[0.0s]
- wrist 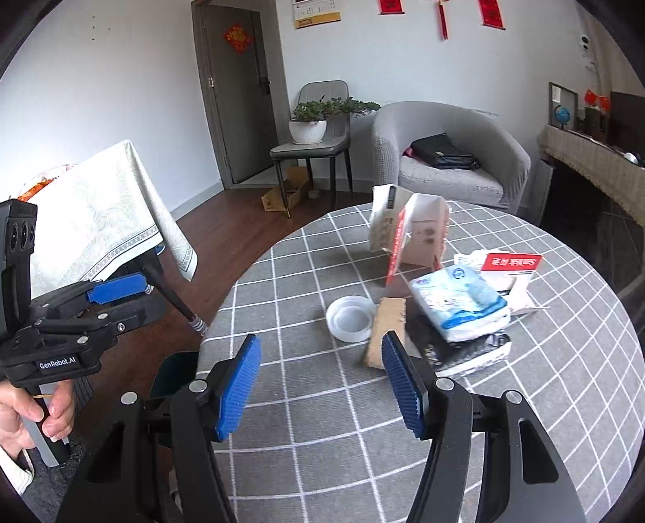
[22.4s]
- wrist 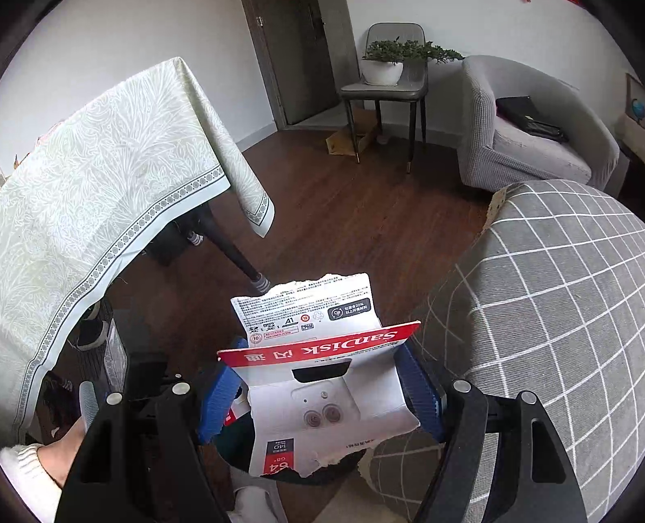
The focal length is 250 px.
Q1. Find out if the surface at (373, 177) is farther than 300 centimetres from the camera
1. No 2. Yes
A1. 1

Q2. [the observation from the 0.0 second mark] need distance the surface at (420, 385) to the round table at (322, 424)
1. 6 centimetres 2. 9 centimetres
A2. 2

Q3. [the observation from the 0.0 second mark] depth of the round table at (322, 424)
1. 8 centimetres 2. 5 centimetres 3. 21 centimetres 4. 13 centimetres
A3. 4

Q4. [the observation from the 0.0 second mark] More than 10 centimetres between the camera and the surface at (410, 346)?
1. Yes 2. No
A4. 1

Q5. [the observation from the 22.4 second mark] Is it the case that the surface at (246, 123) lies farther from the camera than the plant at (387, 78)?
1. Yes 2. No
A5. 1

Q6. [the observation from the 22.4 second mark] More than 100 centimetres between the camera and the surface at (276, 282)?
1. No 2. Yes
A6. 1

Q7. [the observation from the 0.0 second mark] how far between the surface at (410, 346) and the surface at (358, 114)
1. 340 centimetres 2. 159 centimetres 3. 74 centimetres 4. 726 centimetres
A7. 2

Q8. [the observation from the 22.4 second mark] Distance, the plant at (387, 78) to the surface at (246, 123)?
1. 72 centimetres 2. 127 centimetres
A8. 2

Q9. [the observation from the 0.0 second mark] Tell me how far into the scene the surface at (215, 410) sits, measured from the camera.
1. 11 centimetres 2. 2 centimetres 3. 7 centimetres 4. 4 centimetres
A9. 3

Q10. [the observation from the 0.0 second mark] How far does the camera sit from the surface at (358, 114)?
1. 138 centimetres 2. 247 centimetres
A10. 1

